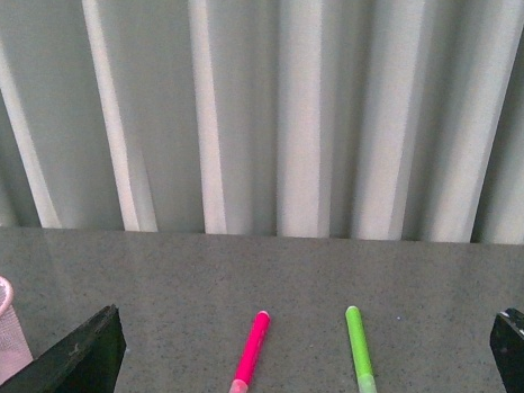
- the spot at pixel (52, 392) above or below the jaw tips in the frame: below
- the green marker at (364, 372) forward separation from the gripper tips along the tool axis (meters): 0.212
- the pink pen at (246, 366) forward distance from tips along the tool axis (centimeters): 22.1
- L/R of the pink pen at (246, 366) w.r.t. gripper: left
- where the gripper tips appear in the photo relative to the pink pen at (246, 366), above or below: above
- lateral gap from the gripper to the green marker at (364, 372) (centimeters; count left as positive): -8.5
